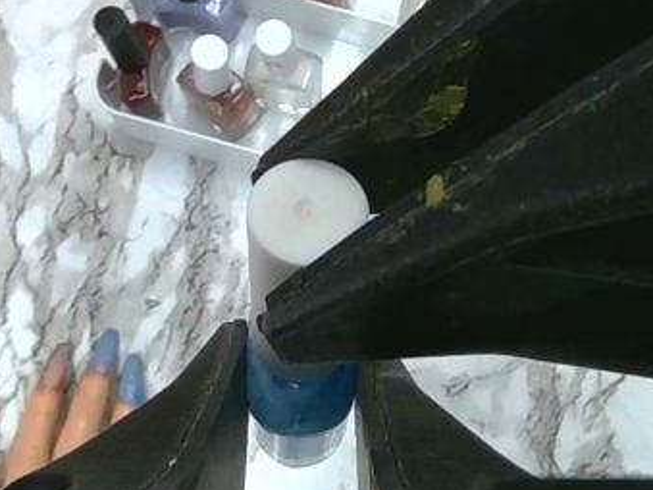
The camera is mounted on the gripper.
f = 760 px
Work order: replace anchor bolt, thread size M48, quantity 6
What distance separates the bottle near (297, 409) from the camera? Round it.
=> 12 centimeters
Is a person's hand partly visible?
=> Yes, some fingers are visible at the lower left.
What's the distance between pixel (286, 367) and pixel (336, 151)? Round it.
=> 4 centimeters
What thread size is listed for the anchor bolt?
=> M48
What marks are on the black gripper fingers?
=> Yellowish smudges and scuffs
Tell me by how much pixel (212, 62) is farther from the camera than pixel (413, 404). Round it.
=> 21 centimeters
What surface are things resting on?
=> A white and grey marble-look surface
